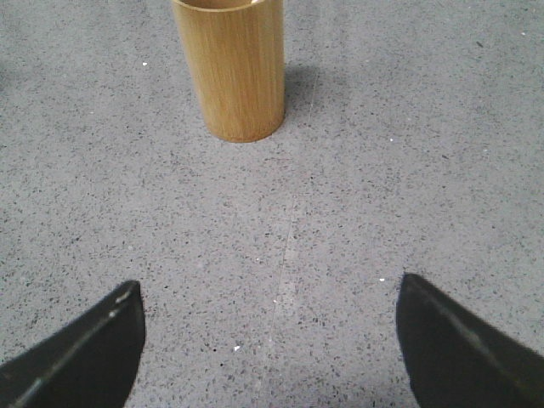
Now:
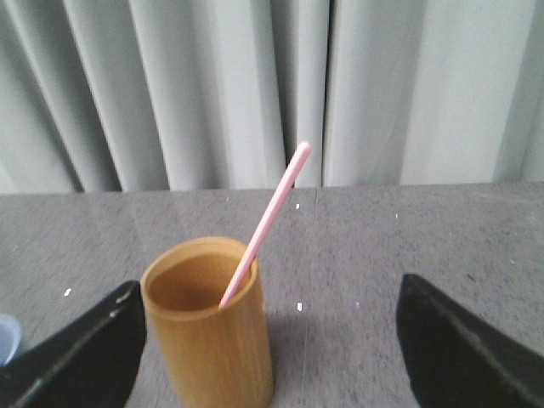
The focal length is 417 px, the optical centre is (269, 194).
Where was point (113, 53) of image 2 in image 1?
out of view
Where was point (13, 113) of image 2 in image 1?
out of view
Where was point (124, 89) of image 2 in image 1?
out of view
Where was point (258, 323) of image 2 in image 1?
[278, 36]
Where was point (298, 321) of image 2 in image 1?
[309, 70]
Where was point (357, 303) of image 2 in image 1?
[366, 60]
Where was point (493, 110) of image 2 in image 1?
out of view
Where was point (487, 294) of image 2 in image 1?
[490, 58]
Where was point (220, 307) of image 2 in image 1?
[246, 4]
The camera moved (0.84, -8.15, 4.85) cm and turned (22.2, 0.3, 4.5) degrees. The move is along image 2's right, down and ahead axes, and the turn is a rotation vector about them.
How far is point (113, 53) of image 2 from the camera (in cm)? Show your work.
Same point in image 1: out of view, so can't triangulate
Depth ~ 58.1 cm
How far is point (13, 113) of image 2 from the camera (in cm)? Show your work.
Same point in image 1: out of view, so can't triangulate
Depth ~ 61.8 cm
